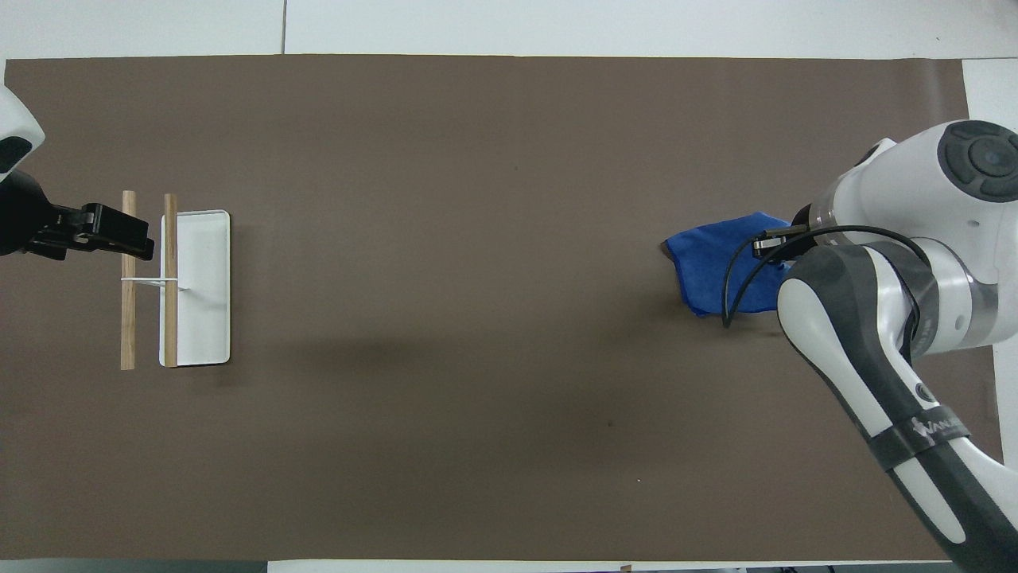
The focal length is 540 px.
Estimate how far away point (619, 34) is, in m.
0.909
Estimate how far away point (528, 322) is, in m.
0.851
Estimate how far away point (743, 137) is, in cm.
88.2
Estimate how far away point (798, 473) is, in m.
0.822
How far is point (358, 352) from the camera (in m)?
0.848
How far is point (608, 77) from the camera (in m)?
0.893
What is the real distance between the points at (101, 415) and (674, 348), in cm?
89.2
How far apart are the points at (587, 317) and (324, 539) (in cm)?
51.8
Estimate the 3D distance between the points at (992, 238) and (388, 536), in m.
0.794
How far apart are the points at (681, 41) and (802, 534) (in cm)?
79.8
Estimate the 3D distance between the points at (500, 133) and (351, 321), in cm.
38.5
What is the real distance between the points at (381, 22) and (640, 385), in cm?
73.1
